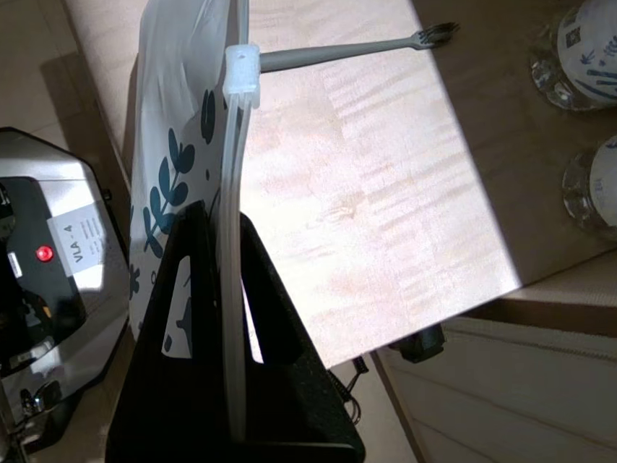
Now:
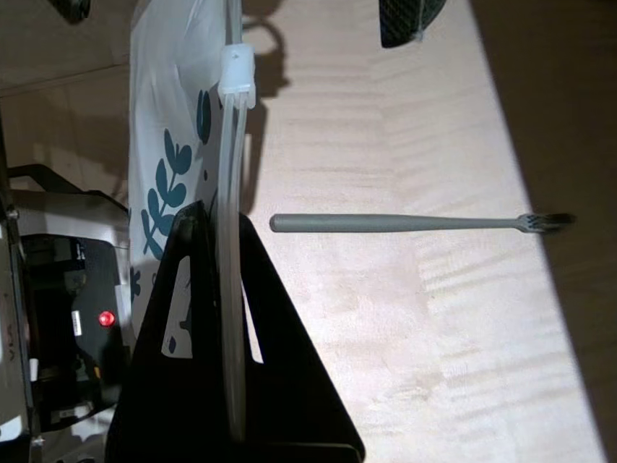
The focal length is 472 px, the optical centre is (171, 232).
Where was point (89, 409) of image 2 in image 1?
[46, 348]
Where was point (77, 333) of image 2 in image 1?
[18, 275]
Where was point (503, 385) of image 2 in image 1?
[416, 192]
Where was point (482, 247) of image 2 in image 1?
[383, 68]
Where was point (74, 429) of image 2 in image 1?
[34, 367]
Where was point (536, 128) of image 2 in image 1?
out of view
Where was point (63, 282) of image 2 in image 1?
out of view
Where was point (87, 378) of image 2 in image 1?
[39, 321]
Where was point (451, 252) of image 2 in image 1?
[356, 77]
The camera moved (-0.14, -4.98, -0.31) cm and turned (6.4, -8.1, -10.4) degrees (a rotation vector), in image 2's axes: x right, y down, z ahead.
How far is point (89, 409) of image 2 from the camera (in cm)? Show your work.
Same point in image 1: (46, 348)
Lens distortion: small
With the camera's turn undone = (46, 348) rotated by (-6.4, 8.1, 10.4) degrees = (89, 382)
Disparity in y = 382 - 409 = -27 px
Pixels from centre = 382 - 232 = 150 px
Depth = (focal length × move down - pixels from centre × move ahead) / disparity = (472 × (-4.98) - 150 × (-0.31)) / (-27) = (-2350.56 - (-46.5)) / (-27) = -2304.06 / (-27) = 85.3 cm
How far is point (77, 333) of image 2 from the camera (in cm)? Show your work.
Same point in image 1: (18, 275)
Lens distortion: small
With the camera's turn undone = (18, 275) rotated by (-6.4, 8.1, 10.4) degrees = (77, 304)
Disparity in y = 304 - 333 = -29 px
Pixels from centre = 304 - 232 = 72 px
Depth = (focal length × move down - pixels from centre × move ahead) / disparity = (472 × (-4.98) - 72 × (-0.31)) / (-29) = (-2350.56 - (-22.32)) / (-29) = -2328.24 / (-29) = 80.3 cm
